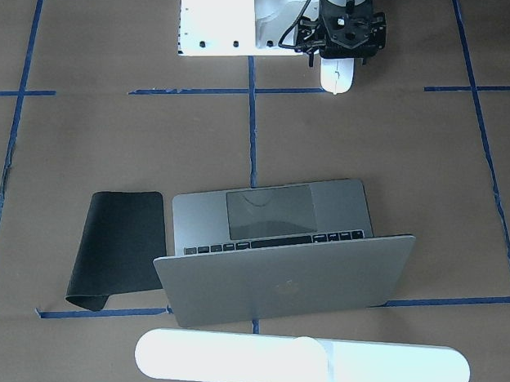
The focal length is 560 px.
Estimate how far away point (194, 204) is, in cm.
88.6
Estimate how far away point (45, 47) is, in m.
1.015
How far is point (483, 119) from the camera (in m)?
0.996
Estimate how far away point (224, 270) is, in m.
0.668
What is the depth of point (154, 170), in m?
0.924
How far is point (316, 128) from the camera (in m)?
0.970
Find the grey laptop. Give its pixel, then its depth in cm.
(297, 252), 65.6 cm
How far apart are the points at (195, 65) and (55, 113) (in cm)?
25.6
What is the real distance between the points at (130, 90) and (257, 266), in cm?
49.6
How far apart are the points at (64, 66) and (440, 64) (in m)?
0.680
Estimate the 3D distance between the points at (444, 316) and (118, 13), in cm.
80.4
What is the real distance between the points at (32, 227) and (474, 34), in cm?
85.8
